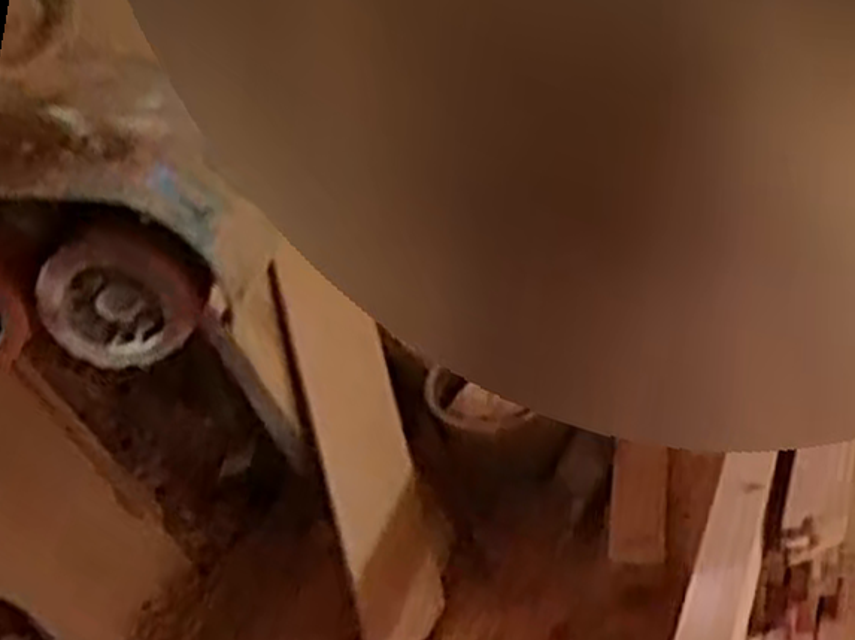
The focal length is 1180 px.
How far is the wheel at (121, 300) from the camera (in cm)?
91.4
